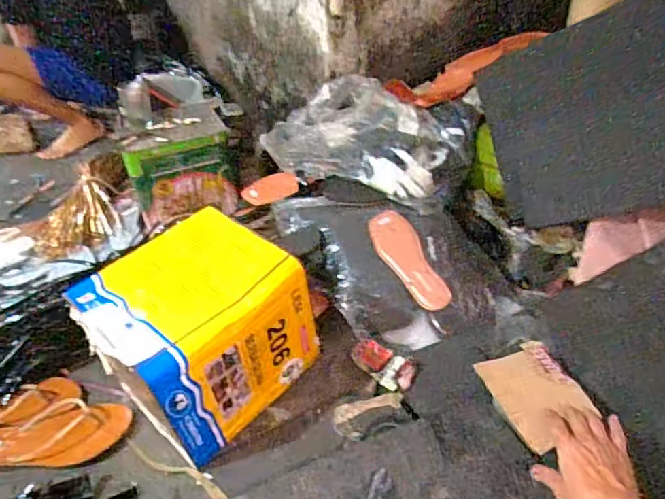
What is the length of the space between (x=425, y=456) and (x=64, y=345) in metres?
0.667

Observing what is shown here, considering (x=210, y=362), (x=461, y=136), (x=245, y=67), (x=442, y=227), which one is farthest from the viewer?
(x=245, y=67)

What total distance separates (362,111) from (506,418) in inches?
29.23

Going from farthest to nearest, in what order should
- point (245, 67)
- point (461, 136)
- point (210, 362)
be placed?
point (245, 67) → point (461, 136) → point (210, 362)

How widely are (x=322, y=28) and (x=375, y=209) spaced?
431 millimetres

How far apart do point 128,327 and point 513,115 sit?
34.47 inches

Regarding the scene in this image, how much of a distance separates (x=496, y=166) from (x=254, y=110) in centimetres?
79.6

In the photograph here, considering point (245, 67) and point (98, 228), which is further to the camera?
point (245, 67)

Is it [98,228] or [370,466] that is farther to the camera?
[98,228]

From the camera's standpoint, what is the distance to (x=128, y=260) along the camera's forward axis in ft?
2.465

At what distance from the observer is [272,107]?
4.923ft

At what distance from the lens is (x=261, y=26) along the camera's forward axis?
142.7 centimetres

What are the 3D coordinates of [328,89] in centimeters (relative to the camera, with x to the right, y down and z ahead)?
(-0.9, -36.8, 115.5)

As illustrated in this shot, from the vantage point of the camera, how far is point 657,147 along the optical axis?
900 mm

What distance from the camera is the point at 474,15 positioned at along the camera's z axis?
1.178m

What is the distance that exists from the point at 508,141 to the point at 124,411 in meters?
0.922

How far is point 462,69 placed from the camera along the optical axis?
1.195 metres

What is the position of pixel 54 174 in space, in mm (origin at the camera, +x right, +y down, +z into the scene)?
(-823, -223, 1491)

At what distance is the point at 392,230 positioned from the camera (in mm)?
998

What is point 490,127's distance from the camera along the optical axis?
3.665 ft

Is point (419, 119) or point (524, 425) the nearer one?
point (524, 425)

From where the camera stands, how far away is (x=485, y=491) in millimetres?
638

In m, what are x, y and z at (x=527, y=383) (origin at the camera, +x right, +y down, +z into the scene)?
(0.275, 0.189, 0.708)
